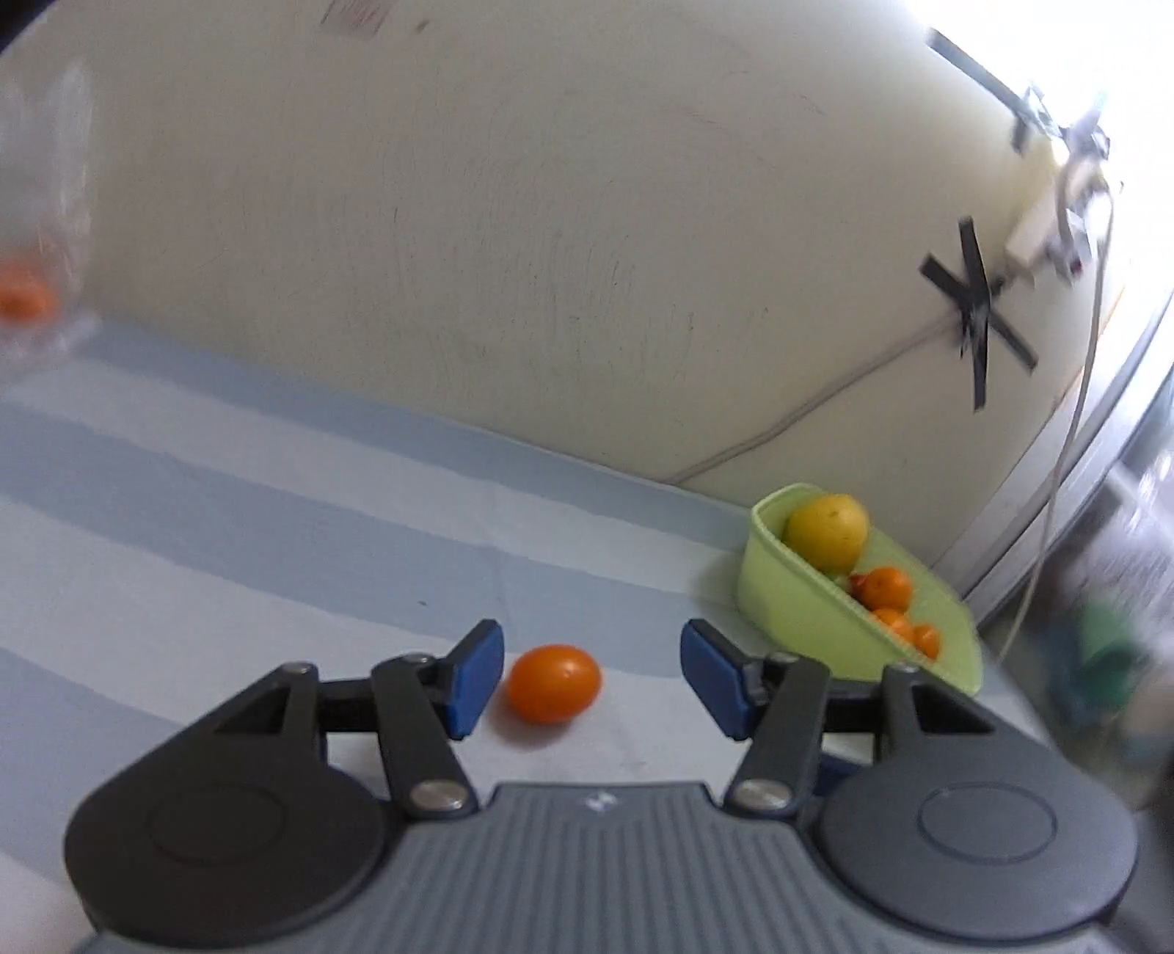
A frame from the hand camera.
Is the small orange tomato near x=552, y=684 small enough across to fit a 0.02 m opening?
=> no
